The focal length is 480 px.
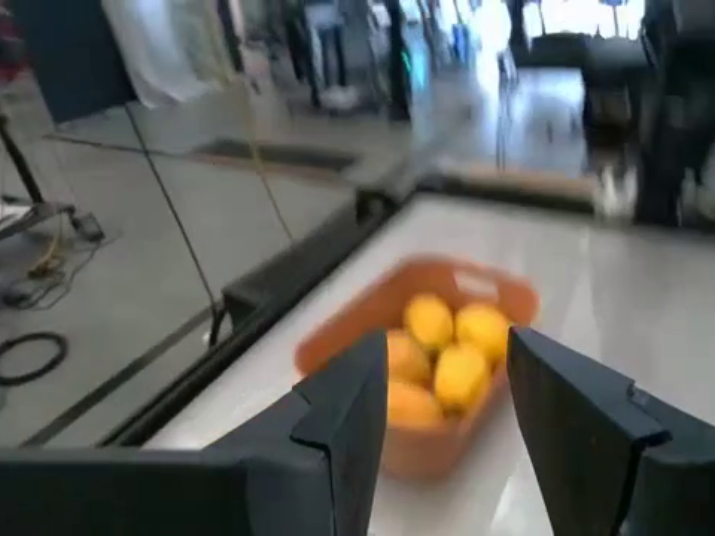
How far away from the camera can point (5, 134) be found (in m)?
2.725

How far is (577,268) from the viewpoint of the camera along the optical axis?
0.587 meters

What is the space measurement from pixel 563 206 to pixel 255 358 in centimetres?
50.5

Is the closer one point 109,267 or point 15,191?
point 109,267

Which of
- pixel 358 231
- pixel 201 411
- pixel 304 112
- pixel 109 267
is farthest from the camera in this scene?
pixel 304 112

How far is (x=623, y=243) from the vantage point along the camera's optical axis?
62.5cm

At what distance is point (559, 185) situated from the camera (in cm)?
77.2

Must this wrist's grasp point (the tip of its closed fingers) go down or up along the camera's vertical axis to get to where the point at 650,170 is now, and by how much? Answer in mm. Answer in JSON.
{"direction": "up", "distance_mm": 153}

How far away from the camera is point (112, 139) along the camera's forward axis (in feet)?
15.221

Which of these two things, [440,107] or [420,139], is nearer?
[420,139]

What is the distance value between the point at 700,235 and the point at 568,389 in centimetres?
70.9

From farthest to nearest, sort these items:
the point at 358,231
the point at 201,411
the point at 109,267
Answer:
the point at 109,267
the point at 358,231
the point at 201,411

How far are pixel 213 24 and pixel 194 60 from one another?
0.397 m

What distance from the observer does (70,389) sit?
177.9 centimetres

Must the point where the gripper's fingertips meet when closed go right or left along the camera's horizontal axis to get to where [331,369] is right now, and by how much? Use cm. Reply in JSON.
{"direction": "left", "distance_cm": 2.5}

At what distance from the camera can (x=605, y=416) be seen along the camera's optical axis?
0.062 m

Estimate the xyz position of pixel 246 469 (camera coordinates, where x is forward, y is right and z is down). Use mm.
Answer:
(36, -8, 15)

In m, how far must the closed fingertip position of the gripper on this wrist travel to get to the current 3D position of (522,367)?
0.020

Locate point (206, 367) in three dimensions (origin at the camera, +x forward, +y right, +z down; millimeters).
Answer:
(486, -146, 97)

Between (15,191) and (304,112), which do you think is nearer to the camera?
(15,191)

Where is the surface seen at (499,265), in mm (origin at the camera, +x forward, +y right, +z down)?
(610, 185, -3)

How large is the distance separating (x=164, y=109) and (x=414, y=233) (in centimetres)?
535.4

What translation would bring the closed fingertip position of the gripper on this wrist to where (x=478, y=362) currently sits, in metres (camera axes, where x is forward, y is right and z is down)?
(0.290, 0.082, 0.060)

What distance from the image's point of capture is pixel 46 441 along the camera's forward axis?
5.176 ft

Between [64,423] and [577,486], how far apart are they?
1900 millimetres

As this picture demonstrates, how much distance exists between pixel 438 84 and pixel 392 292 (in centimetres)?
542.2

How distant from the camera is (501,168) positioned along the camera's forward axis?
866 mm
